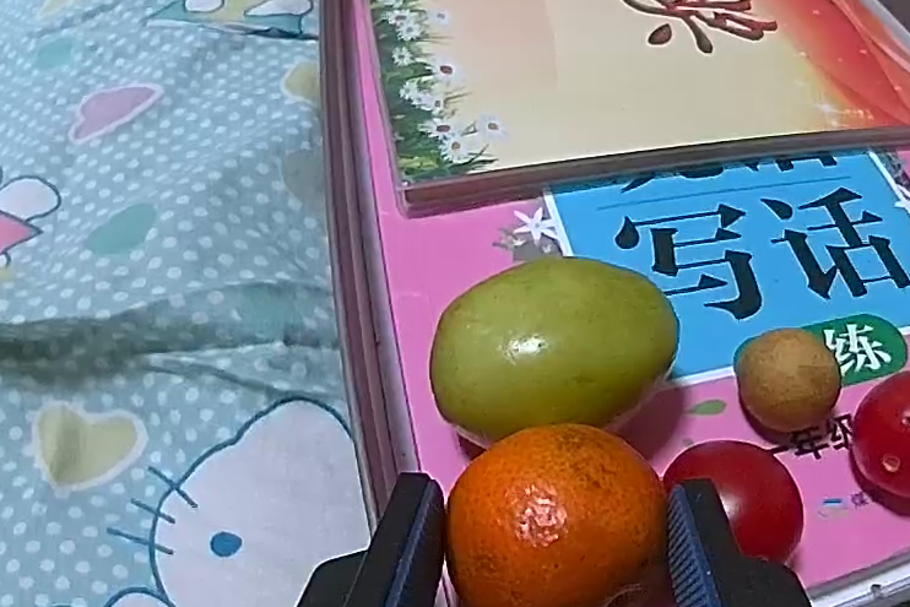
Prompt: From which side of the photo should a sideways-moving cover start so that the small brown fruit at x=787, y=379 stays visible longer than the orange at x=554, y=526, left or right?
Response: left

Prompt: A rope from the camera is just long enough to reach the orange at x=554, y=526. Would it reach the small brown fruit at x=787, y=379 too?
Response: no

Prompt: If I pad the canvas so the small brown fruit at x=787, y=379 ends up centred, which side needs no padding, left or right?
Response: left

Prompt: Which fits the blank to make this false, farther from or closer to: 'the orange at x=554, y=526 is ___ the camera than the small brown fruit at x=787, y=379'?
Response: farther from

